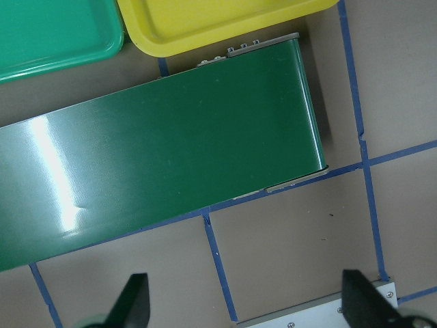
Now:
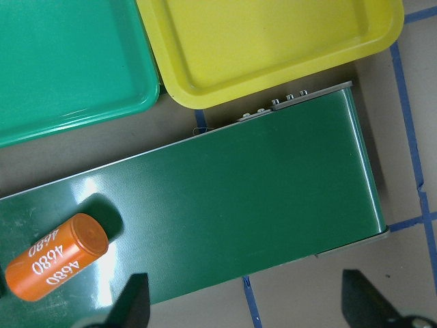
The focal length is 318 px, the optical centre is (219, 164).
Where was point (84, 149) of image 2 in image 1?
[51, 95]
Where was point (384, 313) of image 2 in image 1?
on the gripper
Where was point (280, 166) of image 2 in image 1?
[235, 109]
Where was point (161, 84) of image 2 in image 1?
[125, 32]
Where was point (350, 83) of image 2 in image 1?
[297, 34]
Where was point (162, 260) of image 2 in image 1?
[128, 194]
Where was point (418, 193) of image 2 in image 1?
[359, 141]
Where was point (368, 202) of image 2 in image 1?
[311, 143]
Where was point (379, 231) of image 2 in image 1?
[320, 169]
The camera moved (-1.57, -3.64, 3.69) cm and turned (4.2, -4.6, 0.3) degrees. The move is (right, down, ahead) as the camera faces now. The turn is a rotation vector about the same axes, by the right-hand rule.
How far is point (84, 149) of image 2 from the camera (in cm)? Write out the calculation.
Match in image 1: (51, 95)
Lens distortion: small
Without the rotation = (51, 95) rotated by (-4.2, 4.6, -0.3) degrees = (84, 122)
Shift in y = 122 - 149 = -27 px
Pixels from centre = 122 - 164 = -42 px
Depth = (focal length × move down - pixels from centre × move ahead) / shift = (318 × (-3.64) - (-42) × 3.69) / (-27) = (-1157.52 - (-154.98)) / (-27) = -1002.54 / (-27) = 37.1 cm
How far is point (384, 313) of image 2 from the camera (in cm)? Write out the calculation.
Match in image 1: it moves with the camera, so can't triangulate
Estimated depth ≈ 10.9 cm
